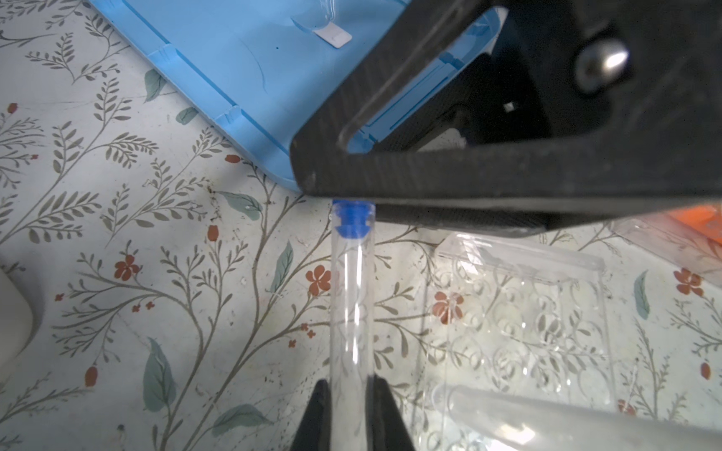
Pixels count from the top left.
What's the camera depth reading for the blue lid at (208,49)? I need it in meters. Answer: 0.212 m
How far into the scene is the spot at pixel (286,298), counting from the camera? I need it in meters. Answer: 0.155 m
Tell me the distance from the viewpoint to the spot at pixel (117,210). I need it in meters. Answer: 0.162 m
Check: the spot at pixel (153,446) nearer than 0.049 m to camera? True or false? Answer: False
Which is nearer to the camera, would you say: the spot at pixel (112,279) or the spot at pixel (366,359)? Answer: The spot at pixel (366,359)
Report the depth value at the spot at pixel (598,369). I need it in meters. Answer: 0.160 m
Give me the range from the camera to the spot at pixel (220,343). I need it in meters. Answer: 0.142 m
